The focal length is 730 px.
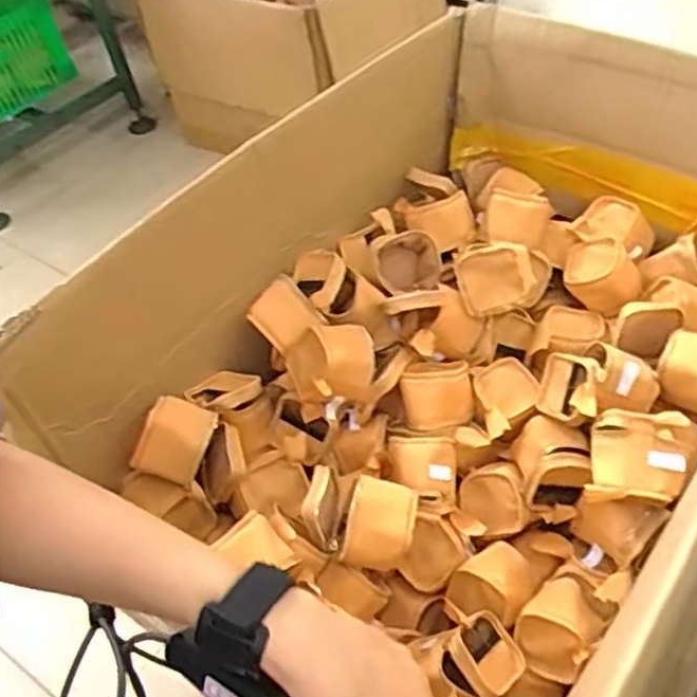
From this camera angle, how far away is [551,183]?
1018 millimetres

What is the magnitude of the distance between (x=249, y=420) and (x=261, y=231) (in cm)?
21.1

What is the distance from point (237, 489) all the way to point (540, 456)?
1.066 feet

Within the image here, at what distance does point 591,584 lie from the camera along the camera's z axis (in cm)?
72.4

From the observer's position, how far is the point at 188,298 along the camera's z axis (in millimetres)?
788

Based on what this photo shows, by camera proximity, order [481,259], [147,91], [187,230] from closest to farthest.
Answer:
[187,230] → [481,259] → [147,91]

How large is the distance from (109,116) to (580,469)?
1.667 meters

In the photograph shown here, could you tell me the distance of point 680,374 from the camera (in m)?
0.732

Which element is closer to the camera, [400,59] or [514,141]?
[400,59]

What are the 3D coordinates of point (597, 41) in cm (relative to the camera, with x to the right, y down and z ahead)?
(29.2, -35.8, 86.6)

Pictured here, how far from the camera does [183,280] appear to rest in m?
0.777

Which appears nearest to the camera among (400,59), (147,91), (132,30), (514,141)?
(400,59)

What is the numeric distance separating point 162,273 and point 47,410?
171mm

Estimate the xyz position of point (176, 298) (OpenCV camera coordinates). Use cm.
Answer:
(-17.5, -5.0, 77.1)

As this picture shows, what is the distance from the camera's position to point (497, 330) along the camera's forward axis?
2.847 feet

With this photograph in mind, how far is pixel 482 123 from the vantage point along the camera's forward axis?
3.372ft

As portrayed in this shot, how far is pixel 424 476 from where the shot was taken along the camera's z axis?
76.2 cm

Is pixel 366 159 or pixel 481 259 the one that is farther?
pixel 366 159

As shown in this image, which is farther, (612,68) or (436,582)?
(612,68)

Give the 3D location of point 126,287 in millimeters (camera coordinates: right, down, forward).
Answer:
(-206, -56, 705)

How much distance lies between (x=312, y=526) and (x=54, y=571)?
37.3cm

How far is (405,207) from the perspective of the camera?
0.972 meters

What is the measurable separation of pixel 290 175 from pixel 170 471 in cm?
34.8
